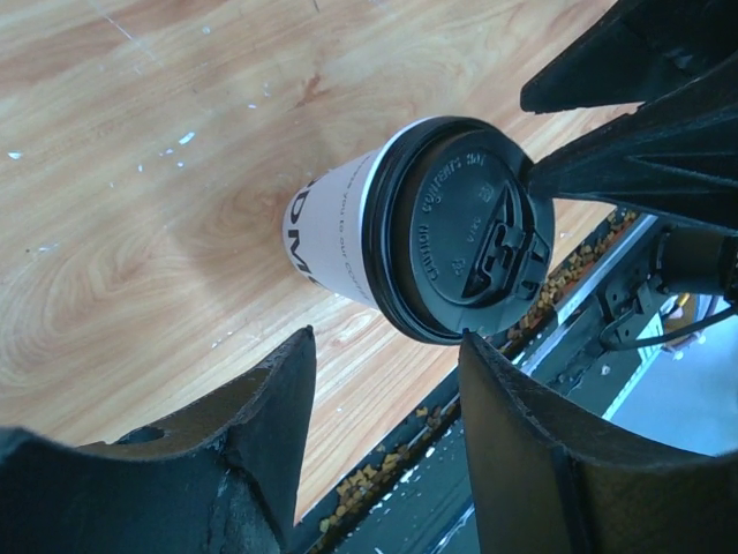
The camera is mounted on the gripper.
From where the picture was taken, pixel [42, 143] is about 8.6 in away.
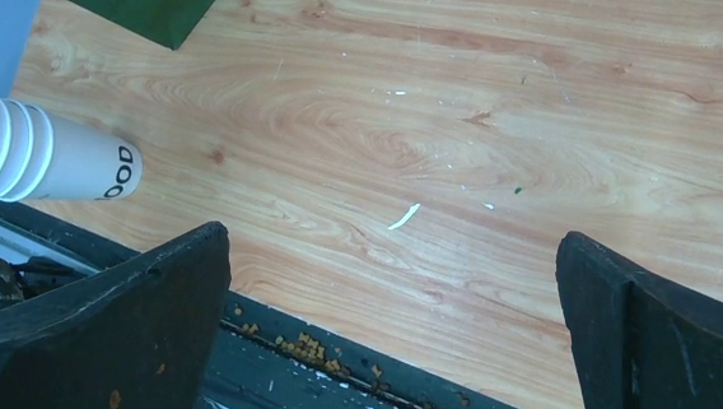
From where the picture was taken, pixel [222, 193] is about 21.3 in away.
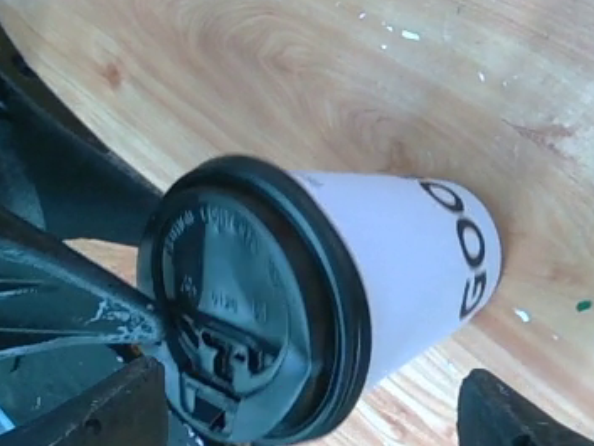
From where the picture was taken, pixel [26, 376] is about 20.0 in away.
